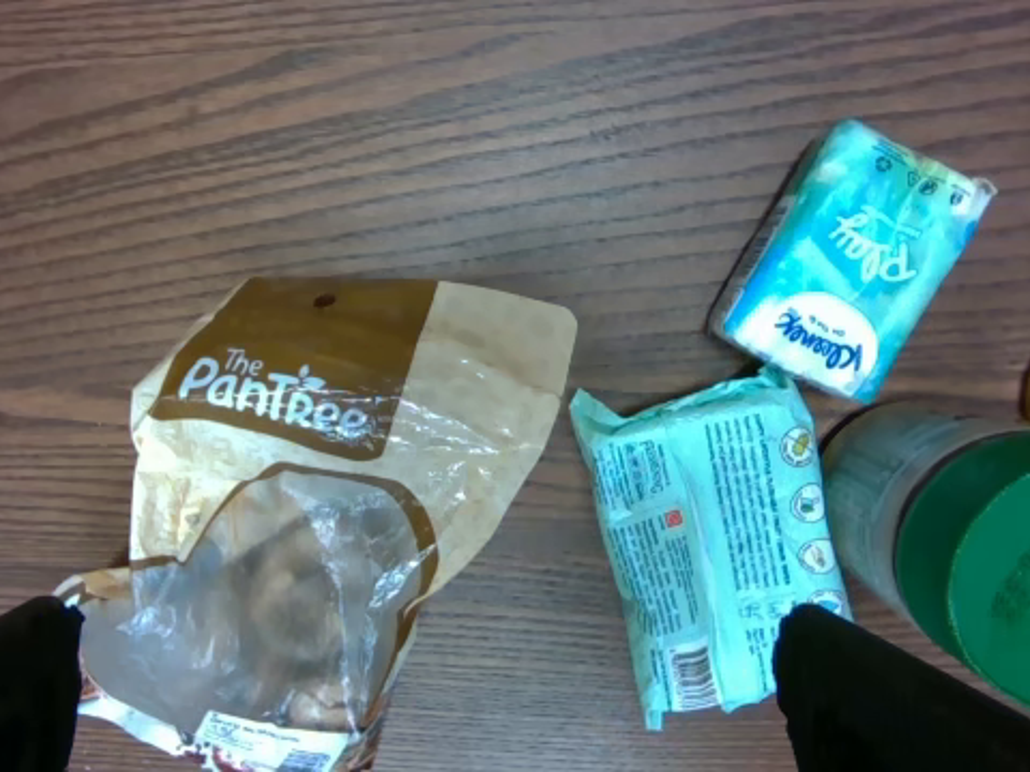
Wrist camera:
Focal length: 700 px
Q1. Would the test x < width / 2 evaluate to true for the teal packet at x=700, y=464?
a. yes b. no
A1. b.

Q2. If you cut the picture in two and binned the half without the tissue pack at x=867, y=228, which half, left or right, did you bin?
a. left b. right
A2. a.

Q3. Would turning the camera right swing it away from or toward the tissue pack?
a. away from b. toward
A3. b.

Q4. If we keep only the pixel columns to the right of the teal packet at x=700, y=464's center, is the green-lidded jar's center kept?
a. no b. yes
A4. b.

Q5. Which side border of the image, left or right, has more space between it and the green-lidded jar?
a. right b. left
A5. b.

